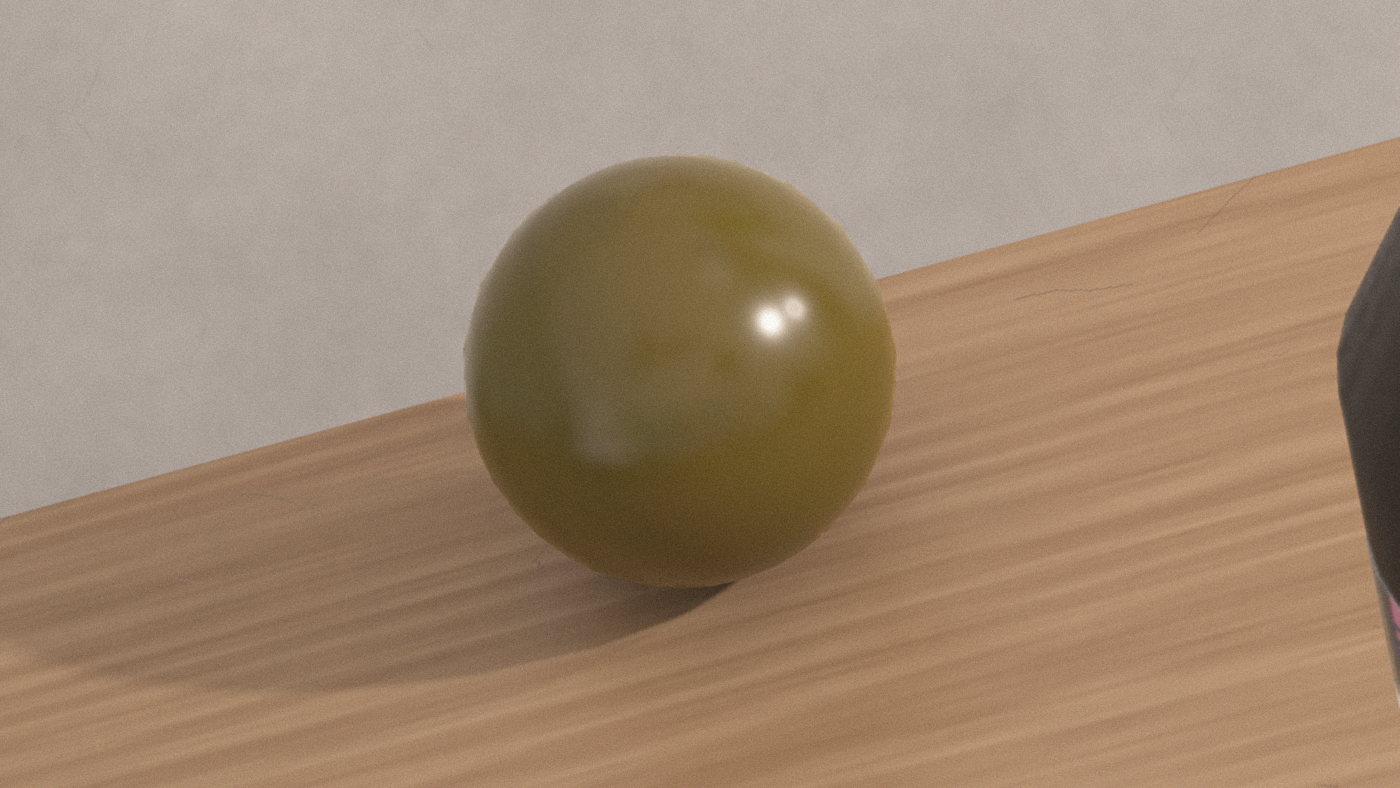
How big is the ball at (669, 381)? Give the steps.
Physical span ≈ 5.6 cm
Endpoints: (539, 536), (818, 206)
Span in pixels = sqrt((818 - 539)^2 + (536 - 206)^2) = 432 px
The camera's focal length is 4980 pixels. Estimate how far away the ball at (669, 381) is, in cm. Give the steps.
Depth = focal length * physical span / span in pixels = 4980 * 5.6 / 432 = 64.6 cm
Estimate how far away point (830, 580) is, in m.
0.66
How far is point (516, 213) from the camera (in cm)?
101.0
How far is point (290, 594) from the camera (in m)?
0.68
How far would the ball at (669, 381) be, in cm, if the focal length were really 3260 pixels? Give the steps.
Depth = focal length * physical span / span in pixels = 3260 * 5.6 / 432 = 42.3 cm
